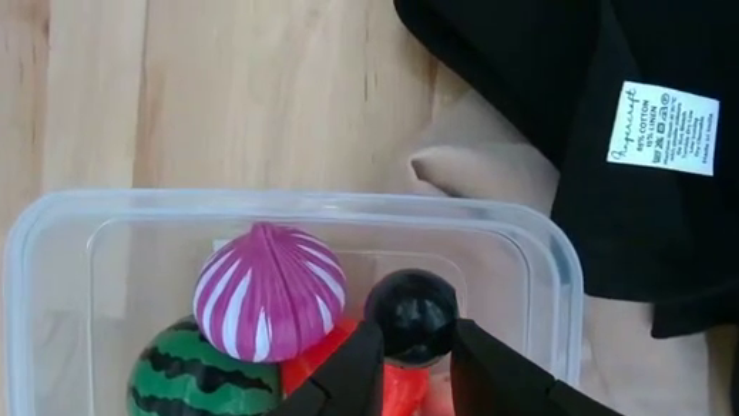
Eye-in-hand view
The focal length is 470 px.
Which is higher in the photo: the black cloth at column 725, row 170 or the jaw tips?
the black cloth at column 725, row 170

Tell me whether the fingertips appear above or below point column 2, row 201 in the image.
below

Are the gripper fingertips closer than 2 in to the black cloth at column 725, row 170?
no

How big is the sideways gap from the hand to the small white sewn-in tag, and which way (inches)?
3.0 right

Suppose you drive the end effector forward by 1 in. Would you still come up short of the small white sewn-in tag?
yes

